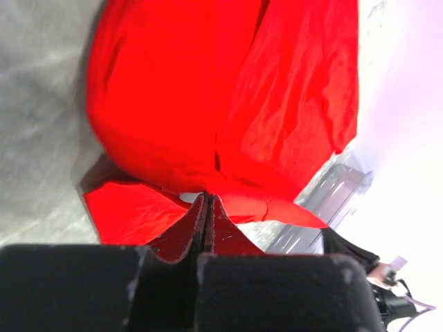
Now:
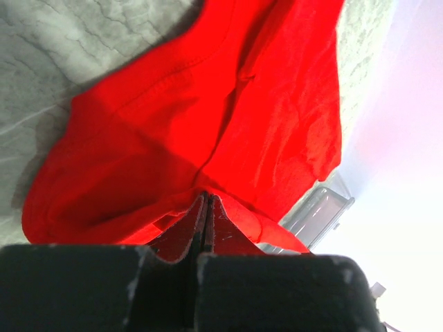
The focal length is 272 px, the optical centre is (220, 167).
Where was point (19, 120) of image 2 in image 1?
out of view
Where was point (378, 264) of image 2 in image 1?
[400, 246]
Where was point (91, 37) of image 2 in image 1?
out of view
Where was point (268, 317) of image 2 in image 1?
on the gripper
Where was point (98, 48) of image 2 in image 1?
out of view
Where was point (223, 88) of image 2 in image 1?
out of view
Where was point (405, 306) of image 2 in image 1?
[431, 288]
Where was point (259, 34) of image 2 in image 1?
out of view
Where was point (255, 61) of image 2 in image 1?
out of view
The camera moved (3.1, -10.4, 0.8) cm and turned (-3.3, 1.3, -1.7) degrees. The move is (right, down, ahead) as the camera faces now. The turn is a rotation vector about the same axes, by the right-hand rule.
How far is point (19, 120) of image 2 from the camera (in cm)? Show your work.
Same point in image 1: out of view, so can't triangulate
Depth by eye ≈ 11.6 cm
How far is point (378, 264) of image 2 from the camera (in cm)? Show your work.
Same point in image 1: (400, 246)
Lens distortion: small
Corrected for the turn = (400, 246) rotated by (3.3, -1.3, 1.7) degrees = (387, 233)
Parallax in y = 233 − 264 = -31 px
Pixels from centre = 233 − 167 = 66 px
Depth = (focal length × move down − pixels from centre × move ahead) / parallax = (272 × (-10.4) − 66 × 0.8) / (-31) = (-2828.8 − 52.8) / (-31) = -2881.6 / (-31) = 93.0 cm
